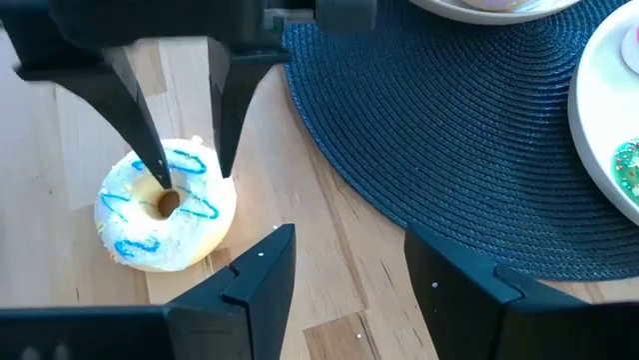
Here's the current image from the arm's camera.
the donut at (205, 222) sideways correction: 81 millimeters left
the donut at (205, 222) forward offset from the jaw tips along the gripper's pointing direction: 75 millimeters
